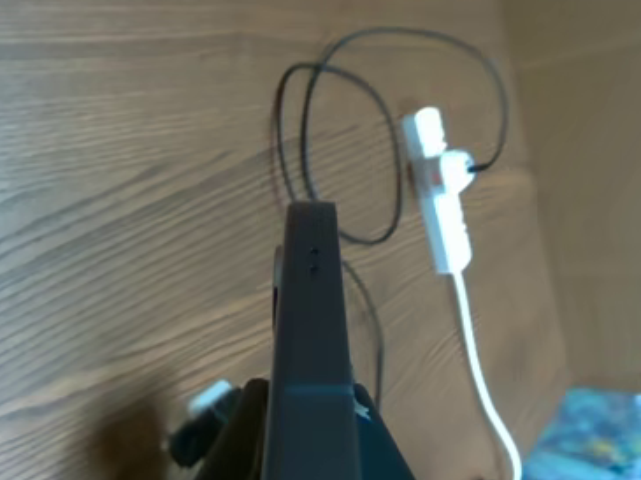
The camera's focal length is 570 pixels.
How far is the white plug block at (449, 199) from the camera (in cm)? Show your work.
Physical size ≈ 20.7 cm
Endpoints: (428, 107), (465, 266)
Apparent size = √((465 − 428)² + (266 − 107)²) = 163 px
Distance = focal length × physical size / apparent size = 570 × 20.7 / 163 = 72.4 cm
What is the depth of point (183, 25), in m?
0.467
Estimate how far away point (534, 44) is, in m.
0.976
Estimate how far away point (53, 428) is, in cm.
35.5
